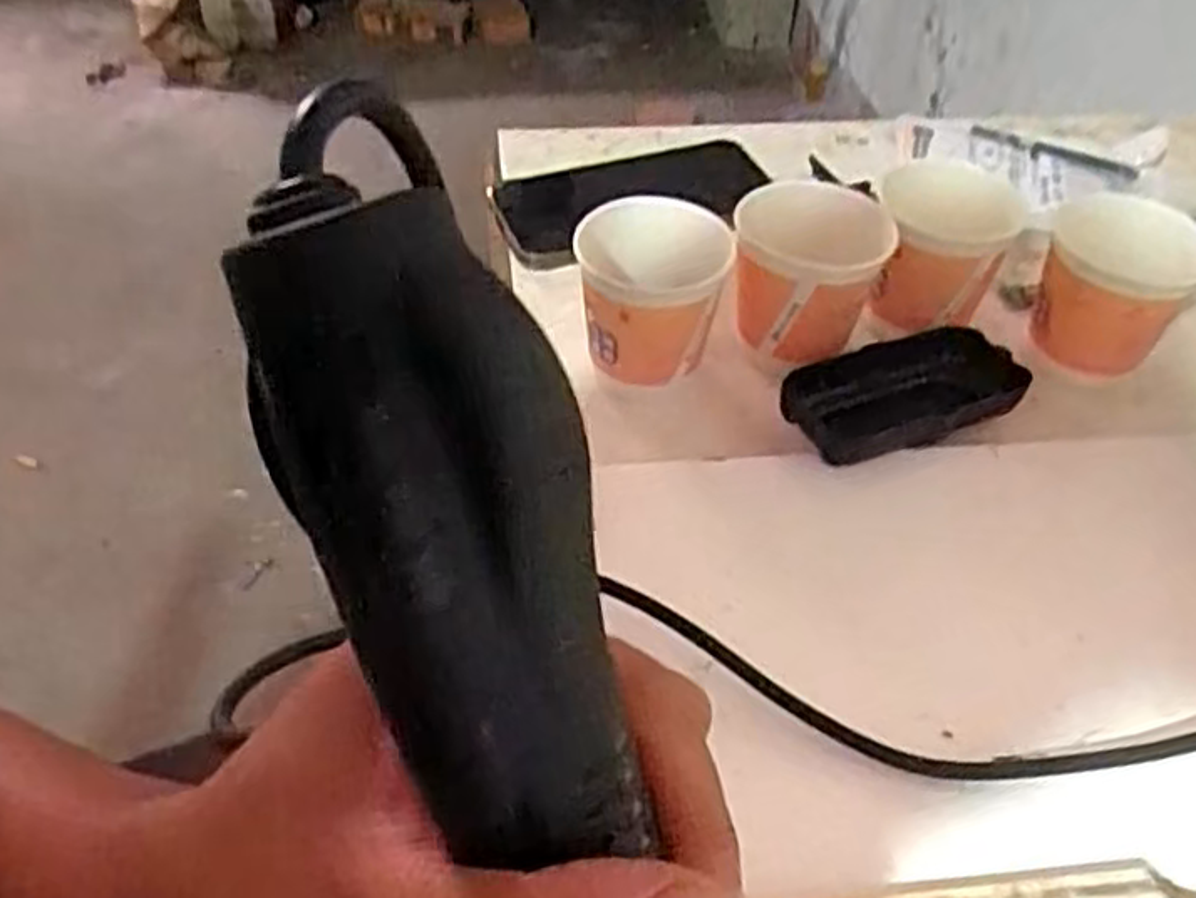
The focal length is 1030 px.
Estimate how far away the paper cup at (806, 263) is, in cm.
47.7
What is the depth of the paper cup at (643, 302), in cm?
46.6
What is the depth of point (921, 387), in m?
0.453
